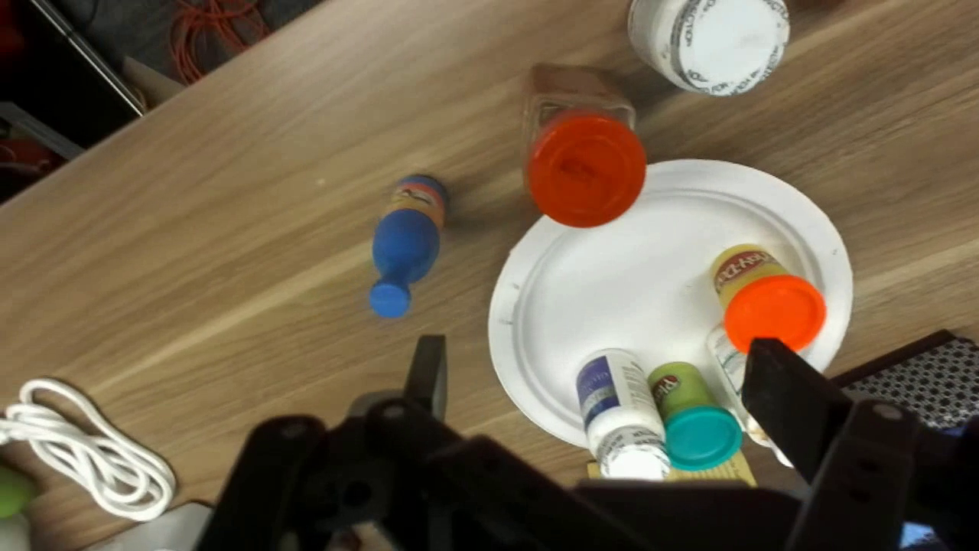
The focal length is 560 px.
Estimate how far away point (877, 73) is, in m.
0.289
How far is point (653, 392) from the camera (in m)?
0.375
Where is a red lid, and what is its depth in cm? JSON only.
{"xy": [586, 167], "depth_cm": 20.6}
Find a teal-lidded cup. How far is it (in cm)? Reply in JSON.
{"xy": [701, 423], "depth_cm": 33.8}
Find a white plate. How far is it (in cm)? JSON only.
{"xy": [603, 288], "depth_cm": 35.4}
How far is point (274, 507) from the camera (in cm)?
8.7
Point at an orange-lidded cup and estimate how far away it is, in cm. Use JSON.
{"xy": [773, 304], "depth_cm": 29.7}
